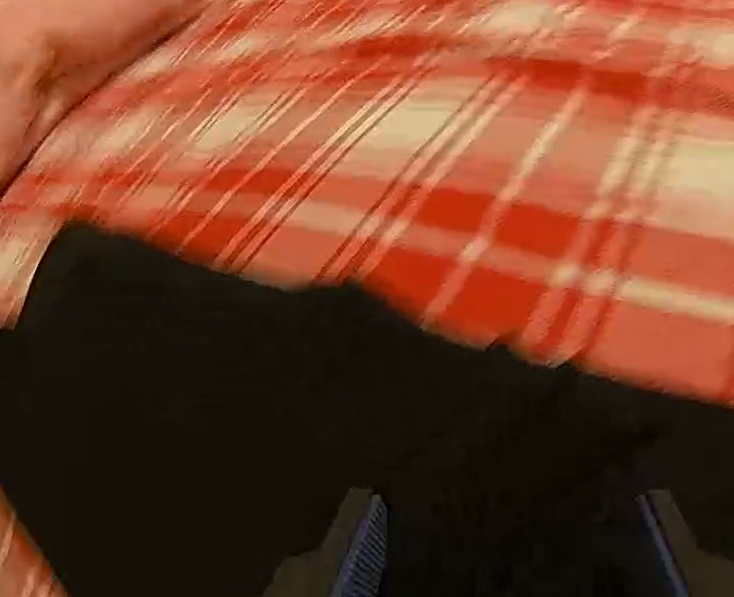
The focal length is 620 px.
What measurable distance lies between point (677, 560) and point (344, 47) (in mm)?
462

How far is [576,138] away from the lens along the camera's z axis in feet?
0.882

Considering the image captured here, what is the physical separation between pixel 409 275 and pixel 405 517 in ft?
0.339

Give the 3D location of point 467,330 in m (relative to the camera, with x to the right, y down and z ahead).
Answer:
(0.034, 0.011, 0.207)

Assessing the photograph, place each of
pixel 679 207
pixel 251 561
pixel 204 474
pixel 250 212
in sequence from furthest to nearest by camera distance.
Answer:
pixel 250 212 → pixel 679 207 → pixel 204 474 → pixel 251 561

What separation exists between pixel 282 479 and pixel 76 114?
0.665 meters

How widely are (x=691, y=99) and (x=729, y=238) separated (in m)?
0.112

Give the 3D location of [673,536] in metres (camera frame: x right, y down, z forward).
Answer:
(0.049, 0.039, 0.086)

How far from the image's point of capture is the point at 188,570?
0.580ft

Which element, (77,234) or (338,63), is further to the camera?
(338,63)

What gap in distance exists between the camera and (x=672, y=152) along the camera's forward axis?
9.53 inches

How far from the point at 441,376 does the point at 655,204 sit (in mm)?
119

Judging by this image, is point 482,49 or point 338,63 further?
point 338,63

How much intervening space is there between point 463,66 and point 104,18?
54.4 cm

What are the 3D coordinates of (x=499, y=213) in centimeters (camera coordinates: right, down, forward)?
(5.3, -3.5, 24.6)

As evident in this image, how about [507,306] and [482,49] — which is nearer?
[507,306]

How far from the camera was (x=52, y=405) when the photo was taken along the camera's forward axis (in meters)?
0.242

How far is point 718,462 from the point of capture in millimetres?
128

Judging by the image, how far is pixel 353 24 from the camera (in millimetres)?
508

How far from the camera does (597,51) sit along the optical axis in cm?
32.8

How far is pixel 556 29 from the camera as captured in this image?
0.368 meters

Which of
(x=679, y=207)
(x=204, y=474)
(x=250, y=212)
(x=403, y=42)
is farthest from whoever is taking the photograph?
(x=403, y=42)

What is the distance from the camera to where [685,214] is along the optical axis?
0.697ft
